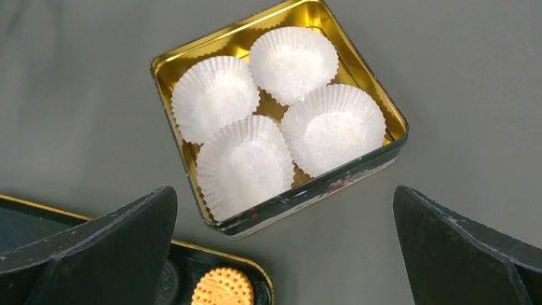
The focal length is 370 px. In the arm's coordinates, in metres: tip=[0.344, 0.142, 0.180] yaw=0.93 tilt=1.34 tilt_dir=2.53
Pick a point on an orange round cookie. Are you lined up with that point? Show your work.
Orange round cookie: at (221, 300)
Going straight down, the gripper lands at: (311, 260)
Error right in the picture: about -0.069 m
Error up in the picture: about -0.031 m
Picture right, in the arm's axes = (cos(yaw), sin(yaw)) = (cos(0.93), sin(0.93)) = (0.598, 0.802)
Picture up, in the arm's axes = (-sin(yaw), cos(yaw)) = (-0.802, 0.598)
Move = error right * picture right + error up * picture up = -0.069 * (0.598, 0.802) + (-0.031) * (-0.802, 0.598) = (-0.016, -0.074) m
Target = tip + move = (0.344, 0.142) + (-0.016, -0.074) = (0.328, 0.068) m
Distance to move = sqrt((-0.016)^2 + (-0.074)^2) = 0.076 m
Lined up (within 0.02 m)? 0.076 >= 0.02, so no
